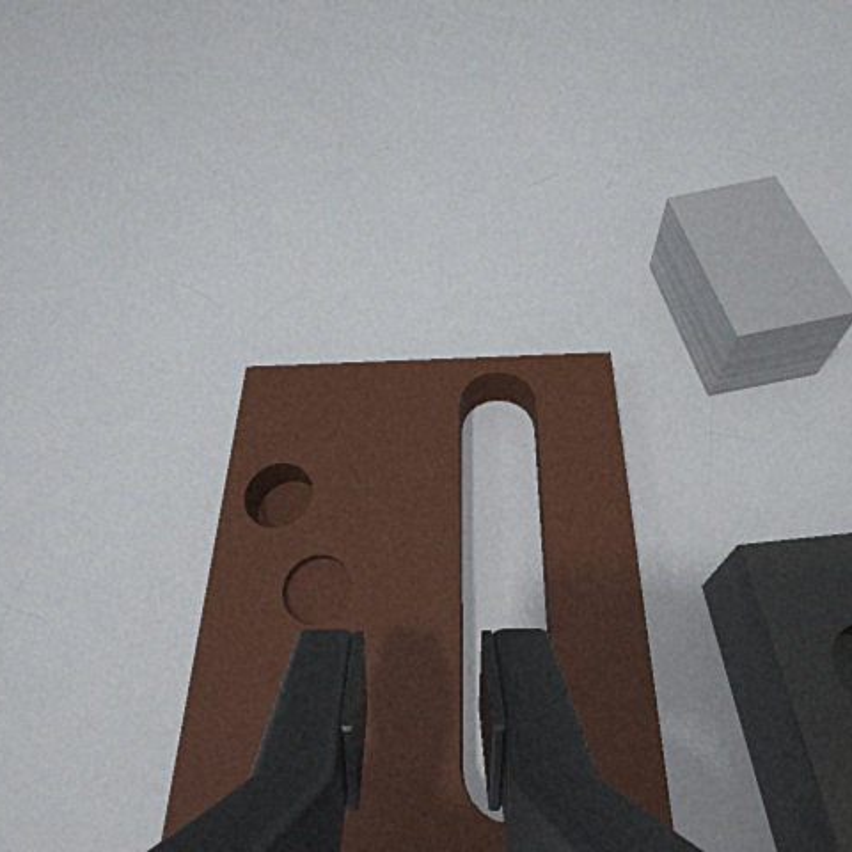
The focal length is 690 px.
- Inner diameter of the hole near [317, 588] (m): 0.016
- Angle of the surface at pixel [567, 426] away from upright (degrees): 90
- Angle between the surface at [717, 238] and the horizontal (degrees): 0
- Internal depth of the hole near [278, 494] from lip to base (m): 0.011
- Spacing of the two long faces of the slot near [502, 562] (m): 0.019
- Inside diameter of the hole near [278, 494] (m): 0.017
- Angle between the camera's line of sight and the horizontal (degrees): 60
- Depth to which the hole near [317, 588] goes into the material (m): 0.003
